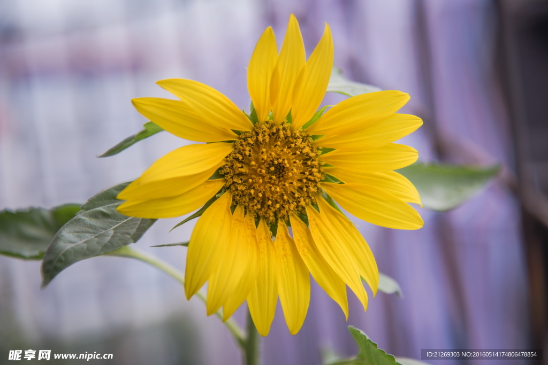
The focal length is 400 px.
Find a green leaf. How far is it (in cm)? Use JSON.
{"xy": [92, 233], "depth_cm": 13.7}
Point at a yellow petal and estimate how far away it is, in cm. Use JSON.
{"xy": [264, 284], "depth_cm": 15.5}
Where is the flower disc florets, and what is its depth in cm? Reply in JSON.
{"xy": [273, 170], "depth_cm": 18.8}
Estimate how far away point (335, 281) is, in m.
0.166
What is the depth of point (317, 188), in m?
0.191
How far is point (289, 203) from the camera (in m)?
0.185
